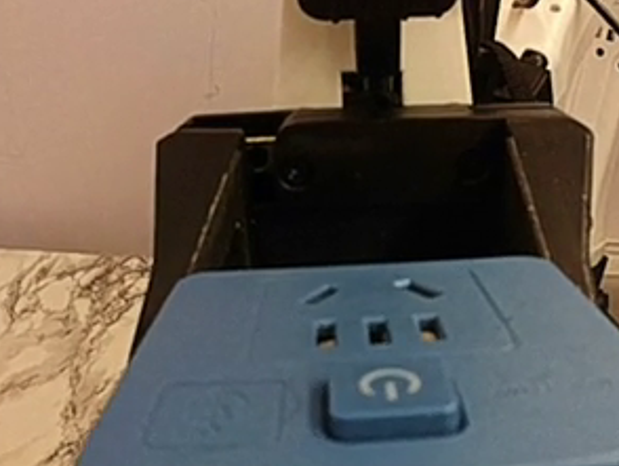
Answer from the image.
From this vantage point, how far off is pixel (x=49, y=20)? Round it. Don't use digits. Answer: twenty-eight inches
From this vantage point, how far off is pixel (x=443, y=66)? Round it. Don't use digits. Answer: seven inches
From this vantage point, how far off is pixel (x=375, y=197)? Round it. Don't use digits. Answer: six inches
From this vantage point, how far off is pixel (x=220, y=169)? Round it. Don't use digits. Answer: six inches
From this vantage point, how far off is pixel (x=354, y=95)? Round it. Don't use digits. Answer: seven inches
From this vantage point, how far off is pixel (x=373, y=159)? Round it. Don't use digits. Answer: six inches
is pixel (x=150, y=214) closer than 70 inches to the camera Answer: yes
